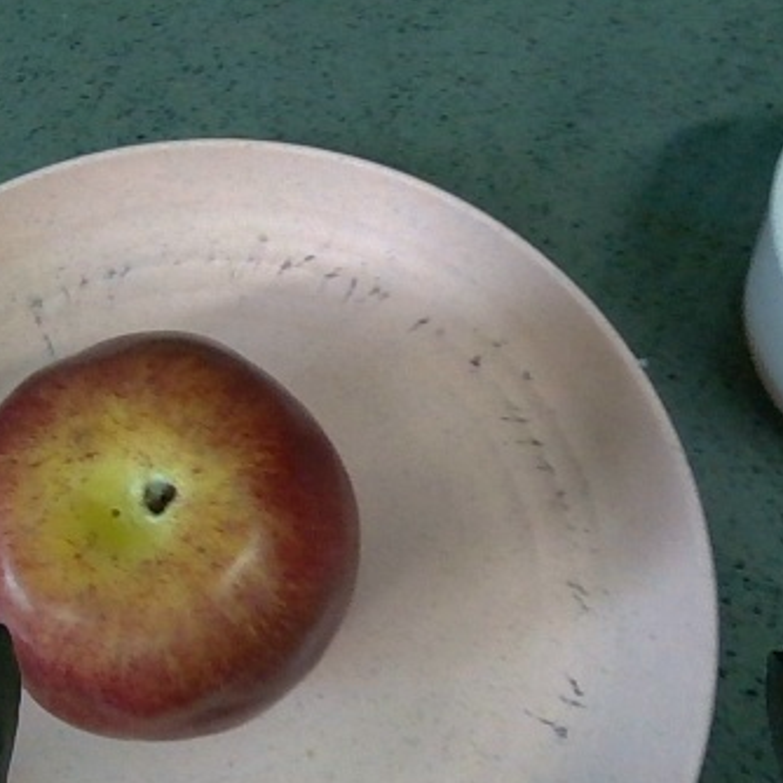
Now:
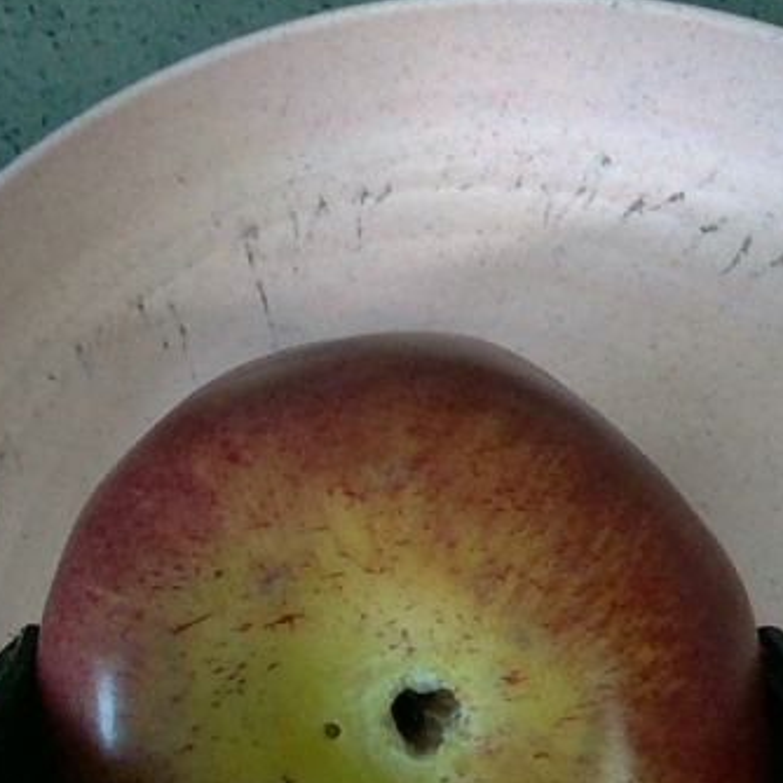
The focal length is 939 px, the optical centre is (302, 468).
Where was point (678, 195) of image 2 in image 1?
[310, 257]
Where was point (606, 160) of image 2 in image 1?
[263, 239]
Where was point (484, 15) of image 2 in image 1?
[171, 155]
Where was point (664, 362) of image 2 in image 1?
[312, 360]
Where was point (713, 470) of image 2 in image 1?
[346, 421]
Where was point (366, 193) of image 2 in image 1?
[113, 271]
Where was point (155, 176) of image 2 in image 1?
out of view
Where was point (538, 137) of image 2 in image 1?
[218, 228]
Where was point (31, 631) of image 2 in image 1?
on the gripper
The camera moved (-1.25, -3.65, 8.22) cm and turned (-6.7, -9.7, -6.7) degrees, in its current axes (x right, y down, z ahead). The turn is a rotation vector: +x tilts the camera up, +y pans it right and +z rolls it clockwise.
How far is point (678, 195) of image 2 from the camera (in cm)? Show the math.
Match in image 1: (310, 257)
Lens distortion: small
Corrected for the turn = (310, 257) rotated by (6.7, 9.7, 6.7) degrees = (506, 145)
Shift in x = 506 - 678 = -172 px
Pixels from centre = 506 - 302 = 204 px
Depth = (focal length * move right - pixels from centre * move ahead) / shift = (939 * (-1.25) - 204 * 8.22) / (-172) = (-1173.75 - 1676.88) / (-172) = -2850.63 / (-172) = 16.6 cm
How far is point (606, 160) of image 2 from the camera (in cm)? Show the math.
Match in image 1: (263, 239)
Lens distortion: small
Corrected for the turn = (263, 239) rotated by (6.7, 9.7, 6.7) degrees = (459, 122)
Shift in x = 459 - 606 = -147 px
Pixels from centre = 459 - 302 = 157 px
Depth = (focal length * move right - pixels from centre * move ahead) / shift = (939 * (-1.25) - 157 * 8.22) / (-147) = (-1173.75 - 1290.54) / (-147) = -2464.29 / (-147) = 16.8 cm
